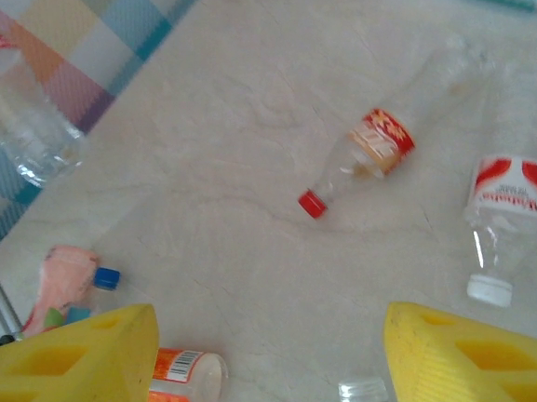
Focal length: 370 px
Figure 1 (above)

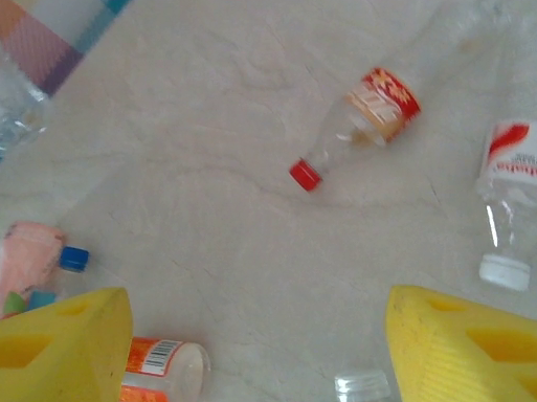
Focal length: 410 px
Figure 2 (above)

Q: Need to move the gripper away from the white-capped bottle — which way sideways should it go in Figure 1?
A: Left
